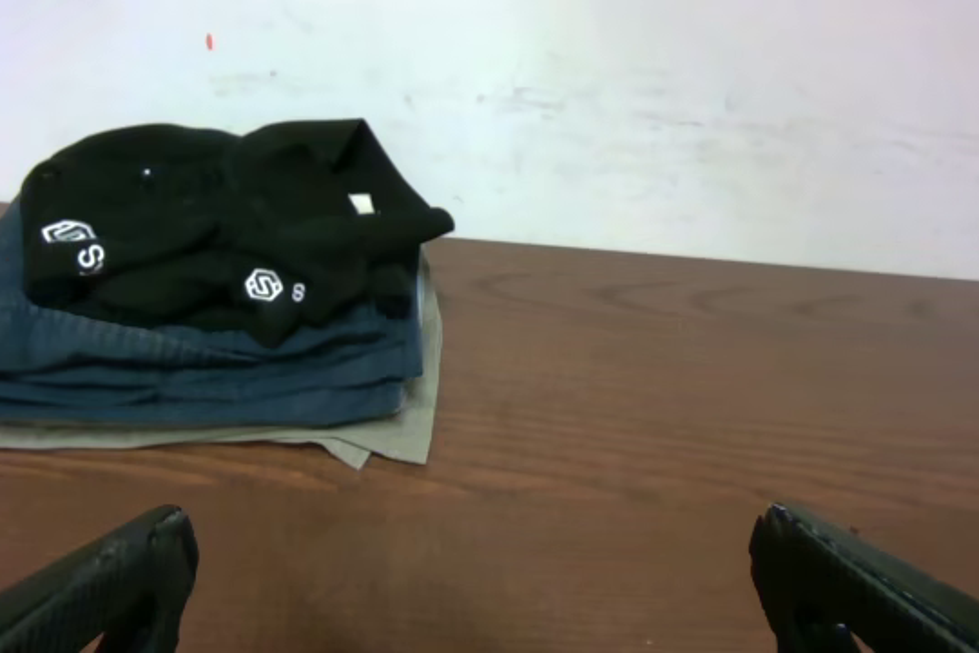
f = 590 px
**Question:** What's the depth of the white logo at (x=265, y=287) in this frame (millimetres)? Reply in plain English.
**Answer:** Roughly 311 millimeters from the viewpoint.

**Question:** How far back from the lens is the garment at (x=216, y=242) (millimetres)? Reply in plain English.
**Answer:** The camera is 310 millimeters from the garment at (x=216, y=242).

